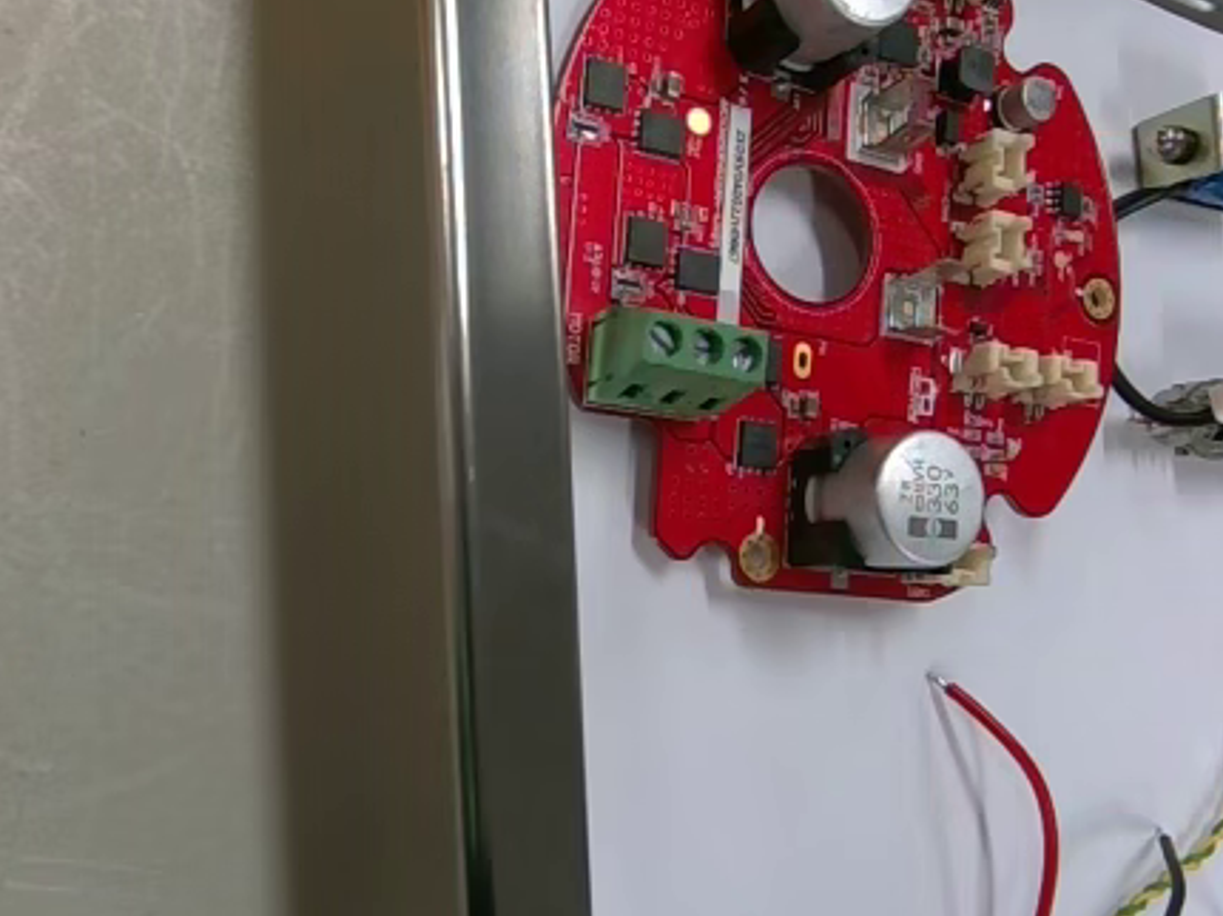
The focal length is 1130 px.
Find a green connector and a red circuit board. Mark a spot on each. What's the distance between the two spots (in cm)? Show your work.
Green connector: pixel (629, 359), depth ≈ 11.6 cm
Red circuit board: pixel (840, 365), depth ≈ 13.9 cm
Difference across the image ≈ 2.8 cm
Depth difference = 13.9 − 11.6 = 2.3 cm
Total distance = √(difference across the image² + depth difference²) = √(2.8² + 2.3²) = 3.6 cm
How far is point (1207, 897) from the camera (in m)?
0.195
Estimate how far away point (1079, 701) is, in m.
0.181
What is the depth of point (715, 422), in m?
0.130
